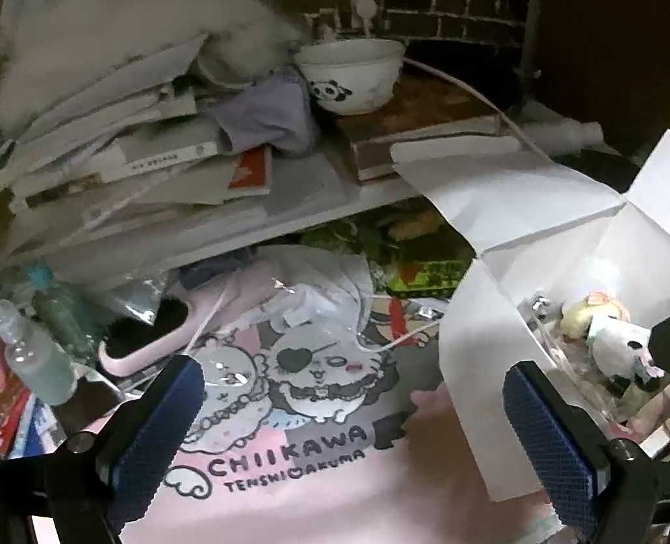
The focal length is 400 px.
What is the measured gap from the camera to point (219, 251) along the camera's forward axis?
1.149 feet

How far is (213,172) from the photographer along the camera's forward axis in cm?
36.2

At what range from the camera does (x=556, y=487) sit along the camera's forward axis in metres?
0.072

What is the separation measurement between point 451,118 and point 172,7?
332mm

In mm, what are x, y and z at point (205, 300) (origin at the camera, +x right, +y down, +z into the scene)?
(-120, 27, 355)

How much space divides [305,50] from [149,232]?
0.254 m

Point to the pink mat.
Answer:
(297, 499)

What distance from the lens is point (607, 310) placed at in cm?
24.5

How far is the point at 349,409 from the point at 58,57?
0.463 metres

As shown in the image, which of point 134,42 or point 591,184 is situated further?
point 134,42

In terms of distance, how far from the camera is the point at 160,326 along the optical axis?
0.326m

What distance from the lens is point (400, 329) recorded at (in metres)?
0.366

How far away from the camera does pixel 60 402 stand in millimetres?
289

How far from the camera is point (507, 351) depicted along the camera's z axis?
20.0 centimetres

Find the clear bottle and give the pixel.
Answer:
[30,349]

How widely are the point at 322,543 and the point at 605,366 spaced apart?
0.699 ft

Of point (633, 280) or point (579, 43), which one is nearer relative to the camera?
point (633, 280)

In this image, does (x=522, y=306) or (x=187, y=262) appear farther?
(x=187, y=262)

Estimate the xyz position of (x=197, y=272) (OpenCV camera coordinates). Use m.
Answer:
(-0.133, 0.001, 0.371)
